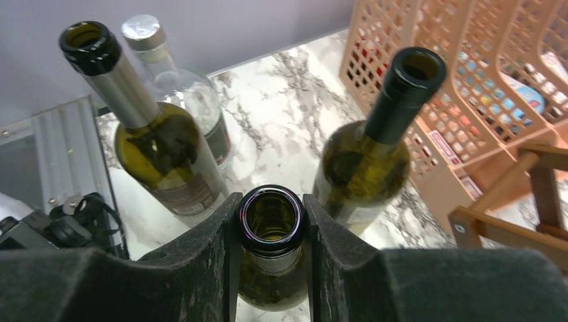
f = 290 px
Measured across, the silver cap comes to 0.031 m.
Of the silver cap and the dark label at (218, 139), the camera is closer to the silver cap.
